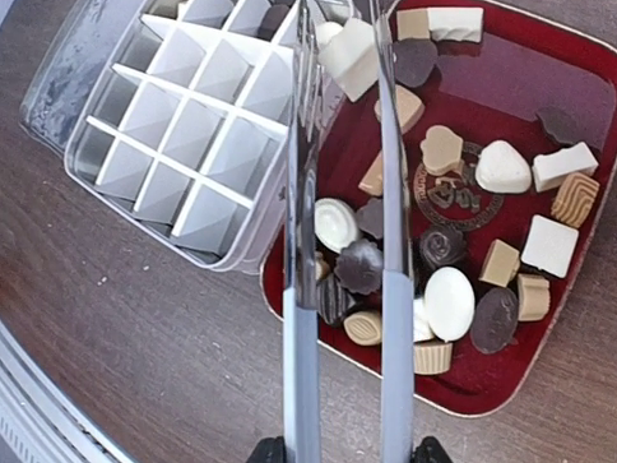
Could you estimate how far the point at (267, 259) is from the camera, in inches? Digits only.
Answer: 10
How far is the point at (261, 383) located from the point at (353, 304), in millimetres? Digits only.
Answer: 89
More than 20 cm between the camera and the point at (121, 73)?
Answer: yep
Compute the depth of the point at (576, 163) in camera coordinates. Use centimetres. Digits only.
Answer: 20
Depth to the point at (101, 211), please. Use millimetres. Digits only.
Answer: 350
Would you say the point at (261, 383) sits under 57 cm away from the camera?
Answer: yep
